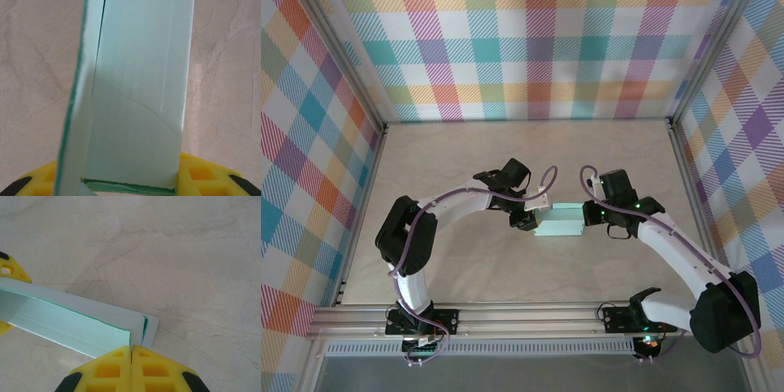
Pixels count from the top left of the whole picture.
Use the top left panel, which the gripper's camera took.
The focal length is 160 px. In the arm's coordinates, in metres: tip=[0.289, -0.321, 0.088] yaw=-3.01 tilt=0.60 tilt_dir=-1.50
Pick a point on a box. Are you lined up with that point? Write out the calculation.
Box: at (138, 81)
Where the gripper would land if lowered vertically: (129, 159)
Gap right in the image ≈ 0.003 m
Gap up in the image ≈ 0.038 m
Image right, in the arm's axes = (cos(yaw), sin(yaw)) = (cos(-3.01), sin(-3.01)) = (-0.991, -0.131)
Image up, in the arm's axes = (-sin(yaw), cos(yaw)) = (0.131, -0.991)
Move = gap right · image right + gap up · image up = 0.003 · (-0.991, -0.131) + 0.038 · (0.131, -0.991) = (0.002, -0.038) m
New position = tip + move = (0.289, -0.321) + (0.002, -0.038) = (0.291, -0.359) m
Length of the move = √(0.002² + (-0.038)²) = 0.038 m
Lined up (within 0.02 m)? 0.038 ≥ 0.02, so no
